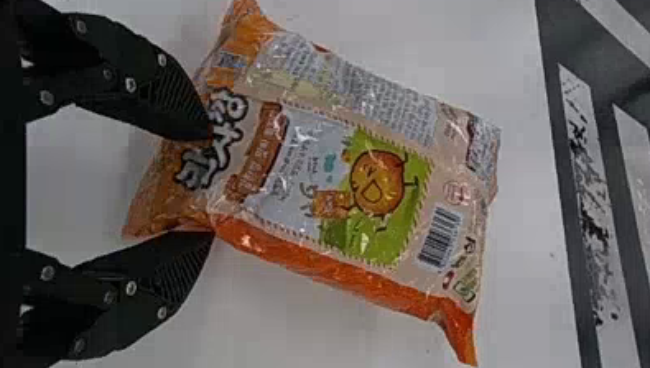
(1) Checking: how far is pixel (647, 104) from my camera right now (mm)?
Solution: The depth is 3082mm.
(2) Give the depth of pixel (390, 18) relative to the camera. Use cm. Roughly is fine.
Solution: Somewhere near 37cm.
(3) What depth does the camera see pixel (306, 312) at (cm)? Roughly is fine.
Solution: Depth: 24cm.
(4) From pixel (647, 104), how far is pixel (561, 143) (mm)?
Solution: Around 1763mm, point to point.
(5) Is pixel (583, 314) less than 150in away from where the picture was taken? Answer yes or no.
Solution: yes
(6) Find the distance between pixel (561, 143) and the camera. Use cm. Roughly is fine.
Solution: It's 211cm away.
